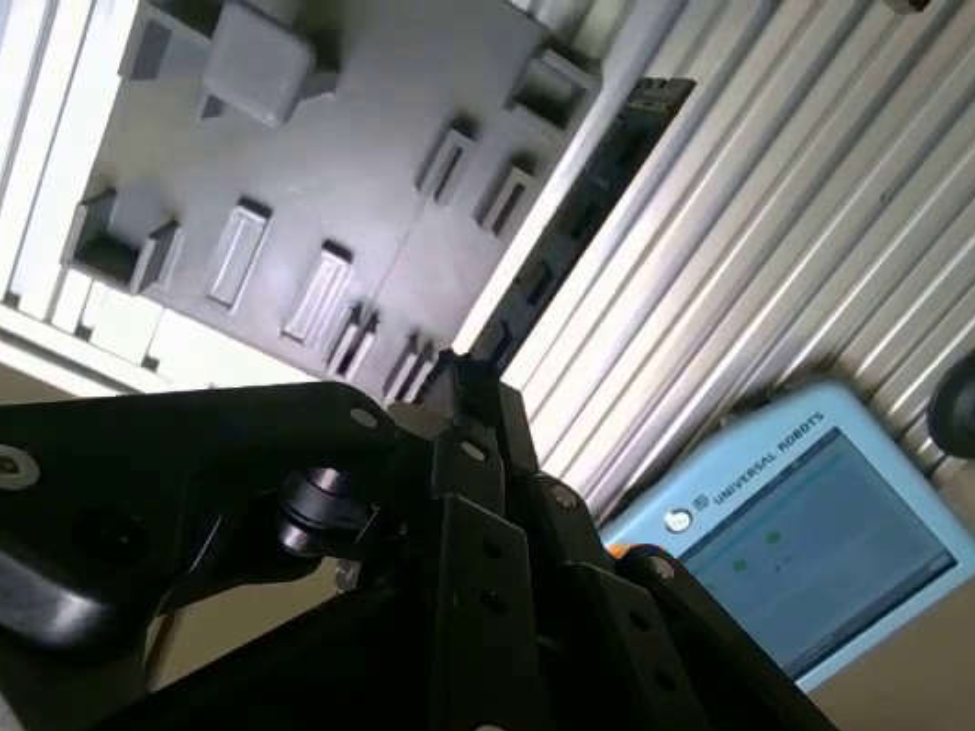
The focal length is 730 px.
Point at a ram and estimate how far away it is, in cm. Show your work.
Position in the image: (573, 221)
Endpoints: (487, 357), (667, 81)
Apparent size = sqrt((667 - 487)**2 + (357 - 81)**2) = 330 px
True size ~ 7.0 cm
Distance from the camera = focal length * true size / apparent size = 730 * 7.0 / 330 = 15.5 cm
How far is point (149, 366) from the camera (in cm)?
42.7
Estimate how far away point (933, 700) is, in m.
1.723
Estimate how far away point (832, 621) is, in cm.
50.2
